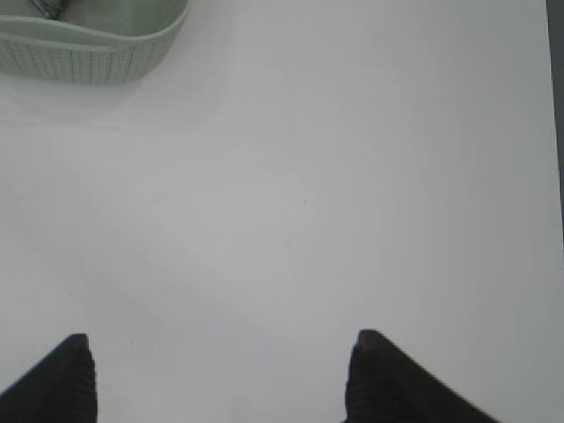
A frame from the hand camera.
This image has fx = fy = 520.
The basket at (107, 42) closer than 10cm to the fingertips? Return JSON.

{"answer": false}

